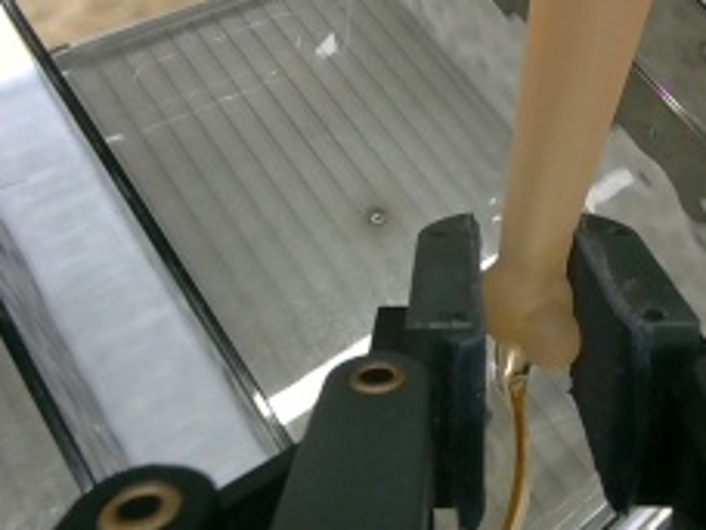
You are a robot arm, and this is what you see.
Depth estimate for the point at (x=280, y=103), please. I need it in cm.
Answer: About 27.6 cm
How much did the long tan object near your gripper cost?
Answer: I can't tell from the photo.
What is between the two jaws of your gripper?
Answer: The rounded end of a tan rod-like object.
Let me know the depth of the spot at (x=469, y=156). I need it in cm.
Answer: About 27.1 cm
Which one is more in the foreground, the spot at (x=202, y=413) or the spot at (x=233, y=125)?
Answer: The spot at (x=202, y=413)
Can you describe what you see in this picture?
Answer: Two black gripper jaws are on either side of the rounded end of a long tan rod-like object, above a grey ridged surface with a pale strip along the left.
